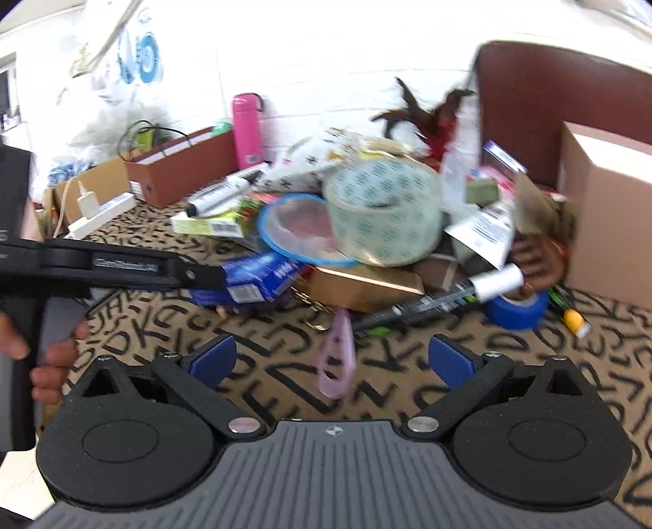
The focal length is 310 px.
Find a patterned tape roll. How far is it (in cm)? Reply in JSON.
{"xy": [372, 228], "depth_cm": 20.6}
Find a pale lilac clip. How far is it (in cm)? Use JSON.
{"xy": [336, 388], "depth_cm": 18.8}
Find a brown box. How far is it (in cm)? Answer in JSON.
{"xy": [184, 164], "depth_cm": 58.7}
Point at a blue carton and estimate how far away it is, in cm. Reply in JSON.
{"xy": [259, 278], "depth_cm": 21.0}
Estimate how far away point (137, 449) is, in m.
0.04
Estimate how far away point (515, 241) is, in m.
0.24
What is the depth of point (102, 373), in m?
0.06
